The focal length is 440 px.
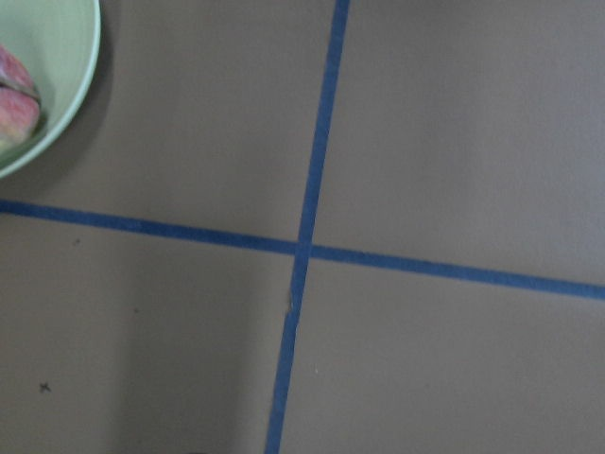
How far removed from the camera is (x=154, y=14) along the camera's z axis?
310 millimetres

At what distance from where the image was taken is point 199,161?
0.310m

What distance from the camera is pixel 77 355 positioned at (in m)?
0.310

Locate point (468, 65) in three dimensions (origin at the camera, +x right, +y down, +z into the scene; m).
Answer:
(0.117, -0.113, 0.309)

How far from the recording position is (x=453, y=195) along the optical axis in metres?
0.309

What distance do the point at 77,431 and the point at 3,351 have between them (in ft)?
0.255

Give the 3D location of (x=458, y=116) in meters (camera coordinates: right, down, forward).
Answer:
(0.110, -0.077, 0.309)

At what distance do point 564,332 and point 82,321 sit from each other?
341 mm

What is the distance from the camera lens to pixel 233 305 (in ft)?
1.014

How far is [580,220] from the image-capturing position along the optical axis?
308 mm

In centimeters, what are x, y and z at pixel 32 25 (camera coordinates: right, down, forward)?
(-19.0, -14.1, 30.5)

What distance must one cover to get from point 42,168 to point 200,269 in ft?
0.439

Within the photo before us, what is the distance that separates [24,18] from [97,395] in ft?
0.891

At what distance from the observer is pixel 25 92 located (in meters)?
0.279

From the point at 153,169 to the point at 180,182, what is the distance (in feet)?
0.068

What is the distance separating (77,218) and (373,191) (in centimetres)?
21.0

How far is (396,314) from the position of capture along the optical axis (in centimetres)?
30.8

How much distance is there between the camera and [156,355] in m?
0.309

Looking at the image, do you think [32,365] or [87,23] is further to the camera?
[32,365]
